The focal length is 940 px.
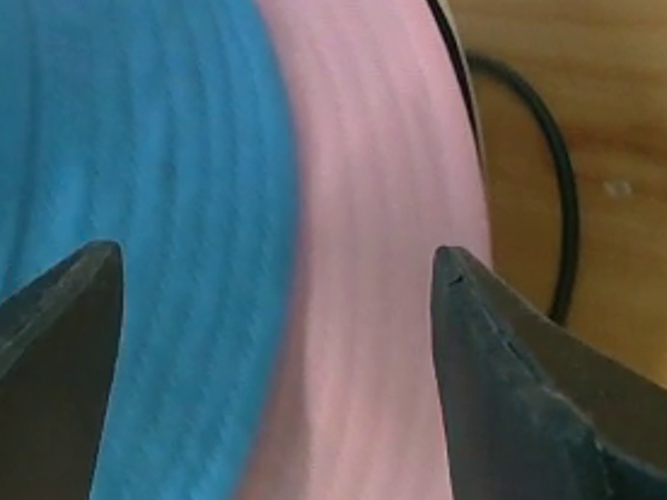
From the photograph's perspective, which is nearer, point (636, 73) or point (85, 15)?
point (85, 15)

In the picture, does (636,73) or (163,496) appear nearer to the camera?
(163,496)

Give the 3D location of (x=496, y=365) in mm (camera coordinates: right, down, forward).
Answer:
(17, 12, 101)

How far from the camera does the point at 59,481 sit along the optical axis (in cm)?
11.6

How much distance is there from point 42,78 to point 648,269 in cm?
18.0

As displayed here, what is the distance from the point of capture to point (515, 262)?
0.312m

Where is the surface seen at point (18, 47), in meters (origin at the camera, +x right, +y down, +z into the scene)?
(-0.059, -0.038, 0.172)

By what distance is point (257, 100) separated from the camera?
0.605 feet

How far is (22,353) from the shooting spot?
100 millimetres

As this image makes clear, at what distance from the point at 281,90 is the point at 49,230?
5.2 centimetres

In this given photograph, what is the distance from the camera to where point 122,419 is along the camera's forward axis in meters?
0.179

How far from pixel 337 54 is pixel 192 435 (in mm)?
80

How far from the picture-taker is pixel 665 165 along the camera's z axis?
0.271m

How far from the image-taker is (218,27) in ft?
0.622

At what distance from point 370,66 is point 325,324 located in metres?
0.052

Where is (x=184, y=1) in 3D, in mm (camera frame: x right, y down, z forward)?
(-31, -51, 190)

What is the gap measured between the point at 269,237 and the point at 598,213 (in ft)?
0.465

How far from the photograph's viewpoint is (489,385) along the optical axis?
4.09 inches

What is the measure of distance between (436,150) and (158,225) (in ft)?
0.186

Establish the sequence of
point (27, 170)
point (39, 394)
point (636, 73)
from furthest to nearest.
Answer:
point (636, 73) → point (27, 170) → point (39, 394)

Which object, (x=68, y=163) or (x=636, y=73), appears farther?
(x=636, y=73)

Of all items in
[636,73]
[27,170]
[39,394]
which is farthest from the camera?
[636,73]

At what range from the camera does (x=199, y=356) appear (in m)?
0.181
